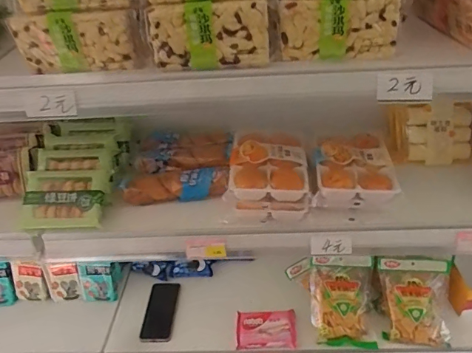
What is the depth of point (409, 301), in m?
0.949
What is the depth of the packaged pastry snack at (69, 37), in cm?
57.1
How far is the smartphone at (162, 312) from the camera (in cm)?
105.9
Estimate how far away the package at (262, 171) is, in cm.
77.7
